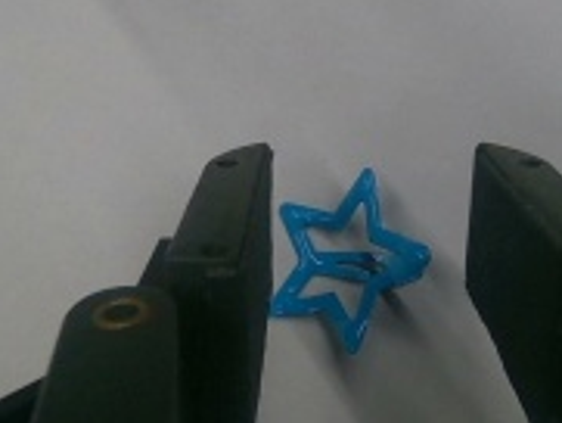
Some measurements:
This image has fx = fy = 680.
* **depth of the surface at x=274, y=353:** 5 inches
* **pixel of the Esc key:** no Esc key in this image
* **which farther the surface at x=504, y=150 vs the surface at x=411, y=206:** the surface at x=411, y=206
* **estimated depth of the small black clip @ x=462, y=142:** not visible
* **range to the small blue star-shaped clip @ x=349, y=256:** 5 inches
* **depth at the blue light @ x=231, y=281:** not in this picture
